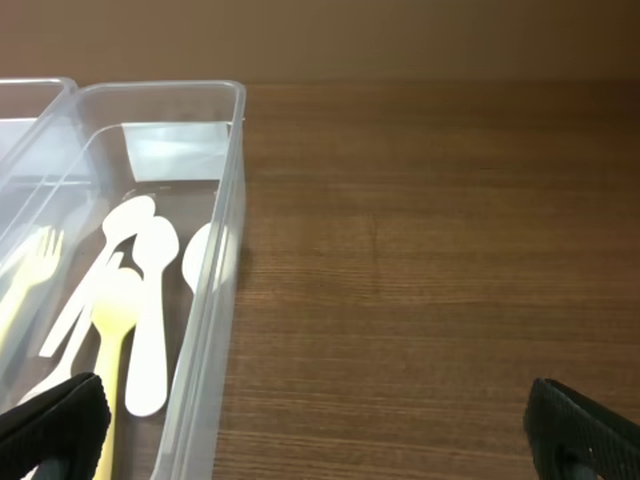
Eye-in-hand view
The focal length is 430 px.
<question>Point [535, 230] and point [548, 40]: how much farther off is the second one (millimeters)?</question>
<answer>198 mm more distance.</answer>
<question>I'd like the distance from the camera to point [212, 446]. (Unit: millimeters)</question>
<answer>224 mm.</answer>
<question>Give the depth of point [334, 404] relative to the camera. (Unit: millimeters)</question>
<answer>246 mm.</answer>
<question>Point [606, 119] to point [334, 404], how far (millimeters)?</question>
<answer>Best guess: 486 mm.</answer>
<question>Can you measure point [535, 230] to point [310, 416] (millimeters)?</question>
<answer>Roughly 245 mm in a straight line.</answer>
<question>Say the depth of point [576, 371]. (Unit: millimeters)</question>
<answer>The camera is 263 mm from point [576, 371].</answer>
